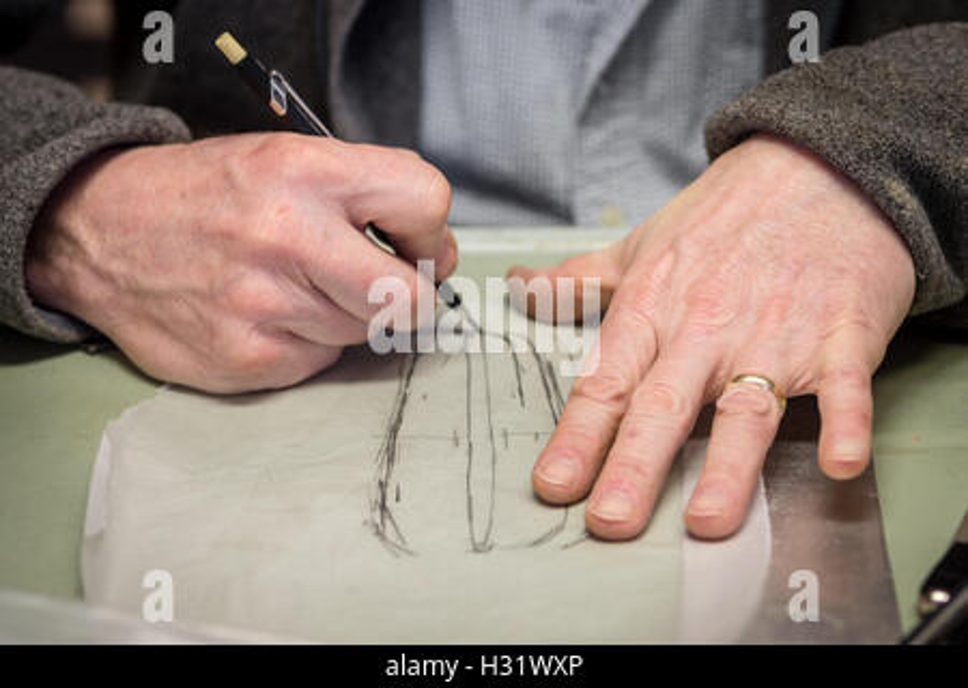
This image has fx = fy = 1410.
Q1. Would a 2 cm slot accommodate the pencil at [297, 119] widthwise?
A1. yes

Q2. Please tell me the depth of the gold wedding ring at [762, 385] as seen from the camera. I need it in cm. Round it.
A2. 47 cm

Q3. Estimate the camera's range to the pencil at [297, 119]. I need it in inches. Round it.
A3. 20 in

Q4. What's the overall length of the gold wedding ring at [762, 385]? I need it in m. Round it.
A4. 0.02 m

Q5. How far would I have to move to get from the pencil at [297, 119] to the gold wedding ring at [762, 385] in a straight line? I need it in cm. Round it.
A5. 19 cm

